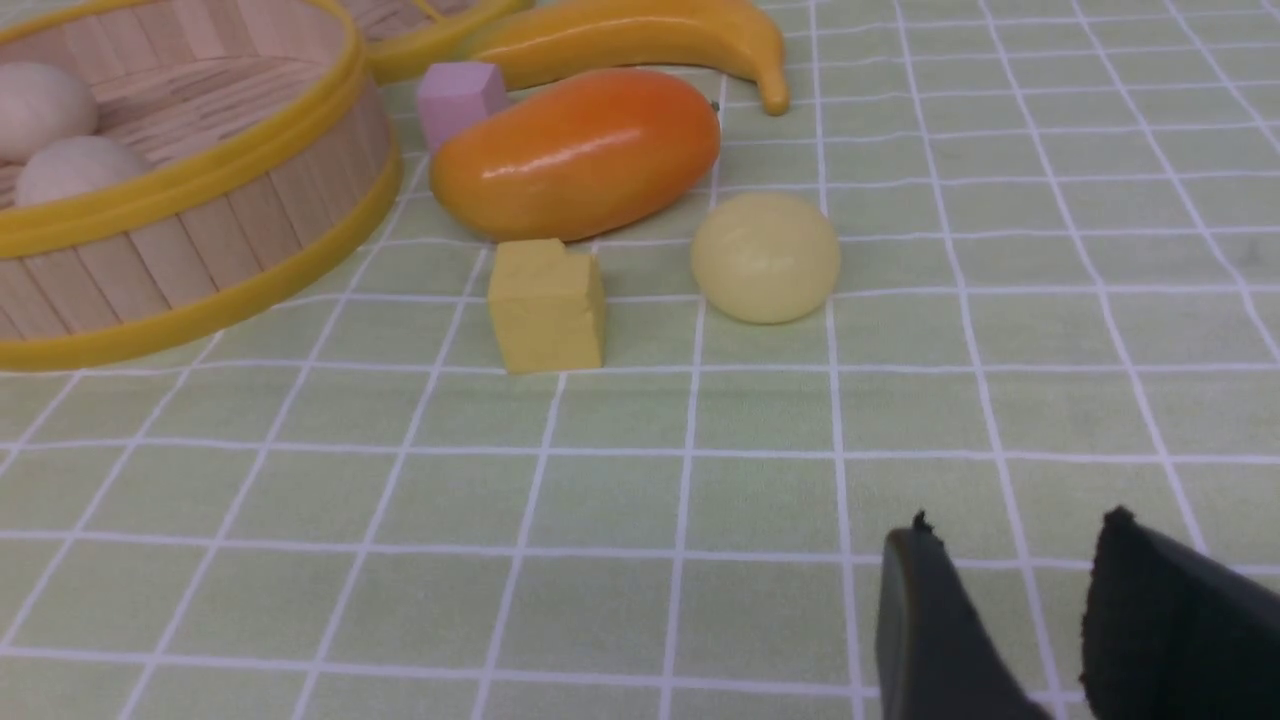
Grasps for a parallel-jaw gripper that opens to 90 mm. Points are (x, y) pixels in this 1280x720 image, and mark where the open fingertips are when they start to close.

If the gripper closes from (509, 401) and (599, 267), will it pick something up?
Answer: Yes

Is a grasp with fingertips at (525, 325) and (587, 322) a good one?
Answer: No

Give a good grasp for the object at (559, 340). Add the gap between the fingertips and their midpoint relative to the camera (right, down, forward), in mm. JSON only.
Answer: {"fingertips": [[479, 329], [634, 318]], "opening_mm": 59, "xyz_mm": [-38, -19, 338]}

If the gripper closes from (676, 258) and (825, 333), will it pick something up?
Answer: Yes

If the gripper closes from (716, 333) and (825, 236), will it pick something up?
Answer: Yes

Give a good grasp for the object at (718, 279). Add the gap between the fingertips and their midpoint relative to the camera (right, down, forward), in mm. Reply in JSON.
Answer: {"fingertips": [[667, 300], [863, 262]], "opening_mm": 76, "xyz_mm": [40, -36, 343]}

